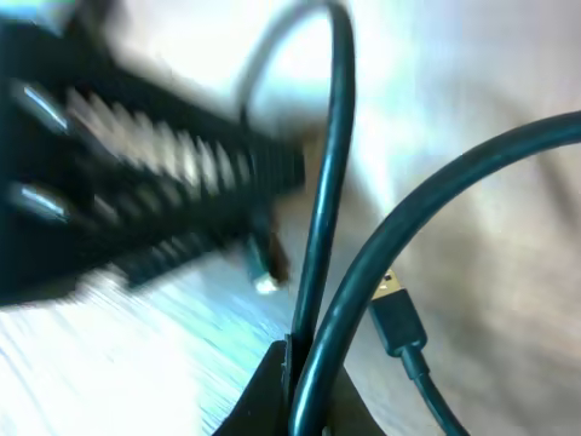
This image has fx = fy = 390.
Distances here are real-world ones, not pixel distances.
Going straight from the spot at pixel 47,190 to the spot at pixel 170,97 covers 0.037 meters.
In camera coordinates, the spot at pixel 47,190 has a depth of 0.092 meters.
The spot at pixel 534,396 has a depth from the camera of 0.139 meters.
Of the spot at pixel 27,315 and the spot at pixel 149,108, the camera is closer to the spot at pixel 149,108.
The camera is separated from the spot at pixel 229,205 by 0.111 meters.
